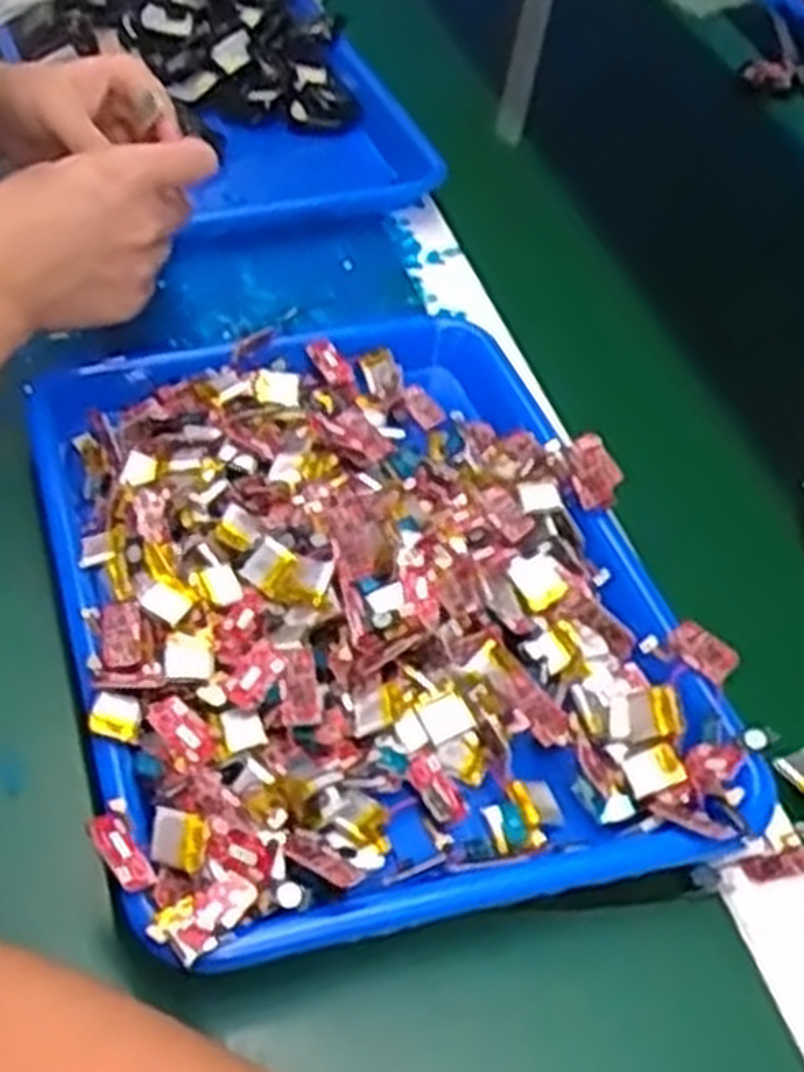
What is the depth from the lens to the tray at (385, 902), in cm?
55.4
